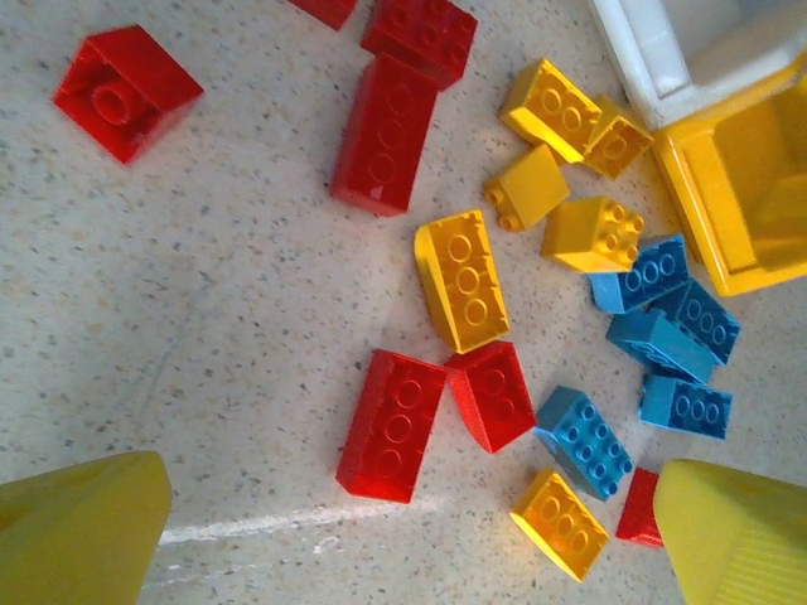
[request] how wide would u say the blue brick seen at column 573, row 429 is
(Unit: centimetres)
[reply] 3.5 centimeters.
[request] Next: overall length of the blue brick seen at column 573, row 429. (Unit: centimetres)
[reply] 6.5 centimeters.
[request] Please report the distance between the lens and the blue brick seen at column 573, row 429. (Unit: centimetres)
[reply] 26.9 centimeters.
